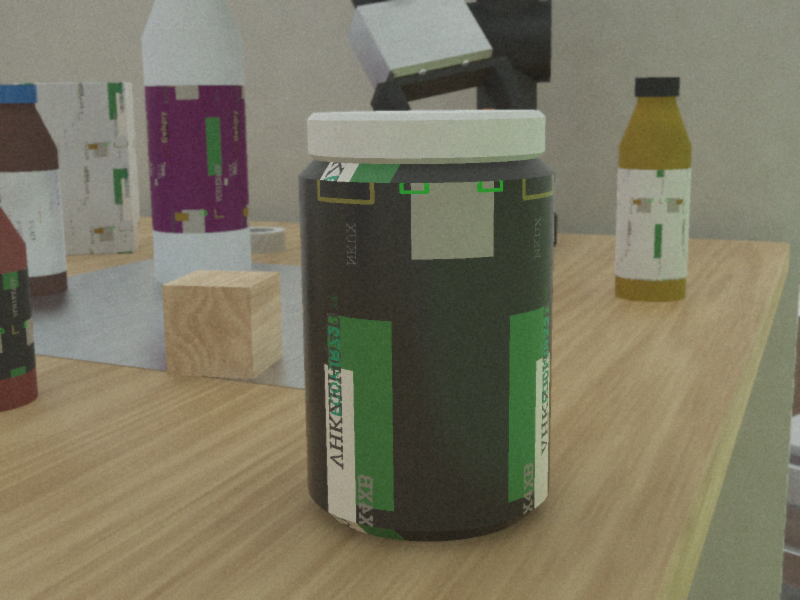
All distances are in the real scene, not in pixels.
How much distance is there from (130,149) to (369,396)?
712 mm

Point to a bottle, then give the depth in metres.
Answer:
(653,196), 0.695 metres

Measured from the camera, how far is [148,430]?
44.4 cm

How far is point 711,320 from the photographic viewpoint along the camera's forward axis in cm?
64.9

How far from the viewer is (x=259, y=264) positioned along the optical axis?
2.911 ft

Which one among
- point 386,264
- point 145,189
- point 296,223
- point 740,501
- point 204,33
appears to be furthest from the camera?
point 145,189

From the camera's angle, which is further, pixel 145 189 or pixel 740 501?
pixel 145 189

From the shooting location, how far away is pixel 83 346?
23.45 inches

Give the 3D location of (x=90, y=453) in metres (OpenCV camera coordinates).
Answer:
(-0.125, 0.062, 0.416)

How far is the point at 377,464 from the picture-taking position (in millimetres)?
322

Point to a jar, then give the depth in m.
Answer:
(427,319), 0.309 m

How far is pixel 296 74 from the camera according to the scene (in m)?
1.196

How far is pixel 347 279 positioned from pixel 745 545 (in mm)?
905

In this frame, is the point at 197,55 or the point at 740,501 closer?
the point at 197,55

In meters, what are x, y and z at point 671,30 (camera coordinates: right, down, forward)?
(0.270, -0.268, 1.027)

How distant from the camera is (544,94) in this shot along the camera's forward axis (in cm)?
108.8

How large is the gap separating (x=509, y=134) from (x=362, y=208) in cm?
5.0

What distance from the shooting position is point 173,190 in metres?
0.777

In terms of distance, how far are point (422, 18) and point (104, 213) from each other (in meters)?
0.396
